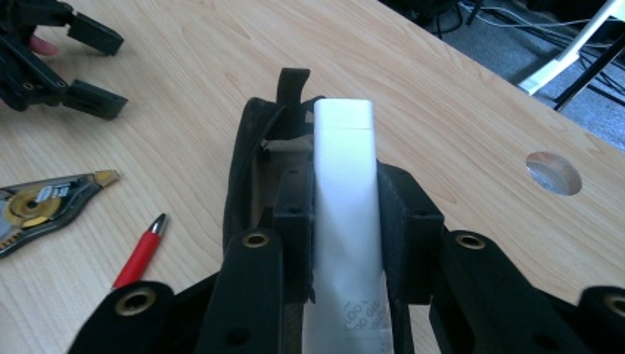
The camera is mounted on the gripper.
- Give me the depth of pixel (158,71). I need it in metres.
- 0.312m
- So which is further, pixel (475,55) or pixel (339,78)?
- pixel (475,55)
- Which sits in front relative to the camera, pixel (473,133) or pixel (500,81)?
- pixel (473,133)
- the depth at pixel (559,241) (metres)?
- 0.250m
- What is the depth value of pixel (18,151) (metres)?
- 0.246m
- Roughly how far is pixel (158,71) from pixel (559,241) in the actual scene (metres)?
- 0.383m
- What is the true 3D distance from pixel (339,78) to pixel (500,81) (metres)?
- 0.186m
